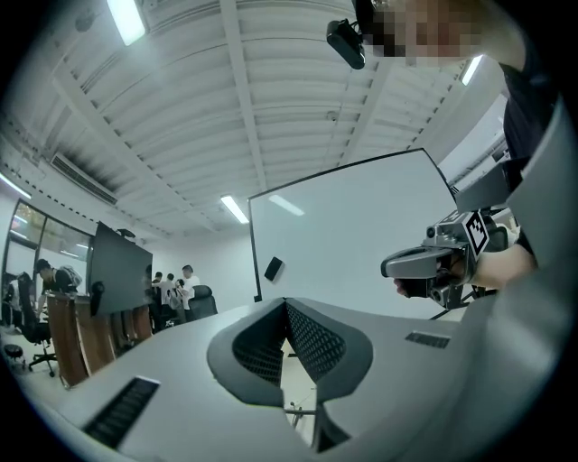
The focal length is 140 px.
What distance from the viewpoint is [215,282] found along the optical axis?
11.022 feet

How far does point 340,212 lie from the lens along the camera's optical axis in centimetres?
64.0

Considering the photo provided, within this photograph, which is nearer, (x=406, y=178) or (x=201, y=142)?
(x=406, y=178)

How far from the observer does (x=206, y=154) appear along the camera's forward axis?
1642 millimetres

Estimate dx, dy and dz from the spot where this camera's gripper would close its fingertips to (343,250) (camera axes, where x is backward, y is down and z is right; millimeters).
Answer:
(-479, 46, 252)

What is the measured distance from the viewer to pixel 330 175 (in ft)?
2.32

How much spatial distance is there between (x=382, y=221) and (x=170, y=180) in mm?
2864

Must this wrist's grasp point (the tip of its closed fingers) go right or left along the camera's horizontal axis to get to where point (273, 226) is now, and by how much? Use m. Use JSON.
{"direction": "left", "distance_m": 0.080}

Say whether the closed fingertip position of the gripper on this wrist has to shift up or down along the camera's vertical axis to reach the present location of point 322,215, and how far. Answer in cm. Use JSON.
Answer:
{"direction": "up", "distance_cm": 12.1}

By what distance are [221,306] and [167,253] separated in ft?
8.12

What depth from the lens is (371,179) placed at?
635 millimetres

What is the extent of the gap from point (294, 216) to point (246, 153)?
5.439ft

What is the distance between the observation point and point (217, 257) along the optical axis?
11.771 ft

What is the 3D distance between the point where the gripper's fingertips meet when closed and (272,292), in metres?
0.58

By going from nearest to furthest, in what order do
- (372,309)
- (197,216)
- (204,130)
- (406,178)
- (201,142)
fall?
(372,309), (406,178), (204,130), (201,142), (197,216)

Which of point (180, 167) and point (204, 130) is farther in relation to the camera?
point (180, 167)

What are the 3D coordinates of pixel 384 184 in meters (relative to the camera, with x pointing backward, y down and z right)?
(-0.608, -0.233, 0.514)

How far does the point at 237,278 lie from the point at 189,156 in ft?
9.90

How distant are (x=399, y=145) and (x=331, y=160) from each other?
1.50 meters

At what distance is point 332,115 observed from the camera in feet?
4.69

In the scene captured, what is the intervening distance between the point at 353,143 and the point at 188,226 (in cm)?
457.1

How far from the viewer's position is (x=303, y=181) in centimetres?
74.5

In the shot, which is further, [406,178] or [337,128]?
[337,128]

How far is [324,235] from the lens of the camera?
0.63 meters

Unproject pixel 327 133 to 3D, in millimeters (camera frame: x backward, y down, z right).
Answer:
(-1727, -1403, 602)

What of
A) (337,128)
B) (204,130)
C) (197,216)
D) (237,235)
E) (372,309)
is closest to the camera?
(372,309)

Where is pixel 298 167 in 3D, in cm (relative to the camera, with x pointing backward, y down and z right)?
(-233.5, -111.5, 21.5)
